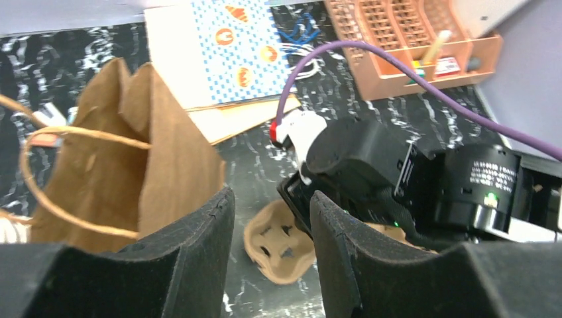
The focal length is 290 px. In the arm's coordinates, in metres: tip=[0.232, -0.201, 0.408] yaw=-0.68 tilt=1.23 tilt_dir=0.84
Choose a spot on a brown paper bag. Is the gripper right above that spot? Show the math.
Brown paper bag: pixel (127, 185)
Where the gripper would land: (244, 245)
Offset right in the picture ≈ -0.154 m
Offset up in the picture ≈ 0.061 m
Picture right, in the arm's axes = (cos(yaw), sin(yaw)) = (cos(-0.68), sin(-0.68)) = (0.778, -0.629)
Picture up, in the arm's axes = (-sin(yaw), cos(yaw)) = (0.629, 0.778)
Move = offset right * picture right + offset up * picture up = -0.154 * (0.778, -0.629) + 0.061 * (0.629, 0.778) = (-0.081, 0.144) m
Target = tip + move = (0.232, -0.201) + (-0.081, 0.144) = (0.151, -0.057) m
Length of the move = sqrt((-0.081)^2 + 0.144^2) = 0.165 m
Lined up (within 0.02 m)? 0.165 >= 0.02, so no
